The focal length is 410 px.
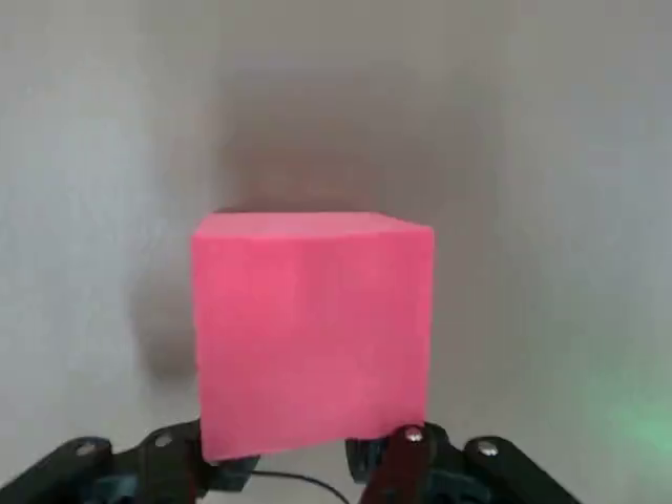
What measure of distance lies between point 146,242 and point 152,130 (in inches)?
1.51

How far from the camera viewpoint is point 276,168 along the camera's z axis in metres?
0.15

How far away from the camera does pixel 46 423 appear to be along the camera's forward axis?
147mm

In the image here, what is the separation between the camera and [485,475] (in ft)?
0.31

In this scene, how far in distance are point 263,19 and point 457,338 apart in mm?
148

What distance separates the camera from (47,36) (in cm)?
12.5

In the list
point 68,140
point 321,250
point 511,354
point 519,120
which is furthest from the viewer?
point 511,354

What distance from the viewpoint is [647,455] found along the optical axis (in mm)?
224

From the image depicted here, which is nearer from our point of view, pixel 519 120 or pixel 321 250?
pixel 321 250

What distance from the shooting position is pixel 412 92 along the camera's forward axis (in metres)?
0.15

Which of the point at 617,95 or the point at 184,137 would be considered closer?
the point at 184,137

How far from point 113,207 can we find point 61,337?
50mm

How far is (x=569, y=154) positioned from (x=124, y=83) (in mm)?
177

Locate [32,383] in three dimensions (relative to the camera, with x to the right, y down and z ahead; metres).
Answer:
(-0.109, 0.045, 0.143)

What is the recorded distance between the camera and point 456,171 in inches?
6.52

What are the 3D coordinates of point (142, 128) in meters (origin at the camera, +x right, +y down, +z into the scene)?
(-0.066, -0.043, 0.136)

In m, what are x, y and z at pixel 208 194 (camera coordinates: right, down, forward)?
(-0.047, -0.022, 0.145)

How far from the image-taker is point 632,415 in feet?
0.71

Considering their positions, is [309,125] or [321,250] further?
[309,125]

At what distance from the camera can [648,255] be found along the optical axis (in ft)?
0.65

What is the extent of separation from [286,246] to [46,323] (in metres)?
0.10

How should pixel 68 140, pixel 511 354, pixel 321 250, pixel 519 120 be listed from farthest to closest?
1. pixel 511 354
2. pixel 519 120
3. pixel 68 140
4. pixel 321 250

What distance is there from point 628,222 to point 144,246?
8.35 inches
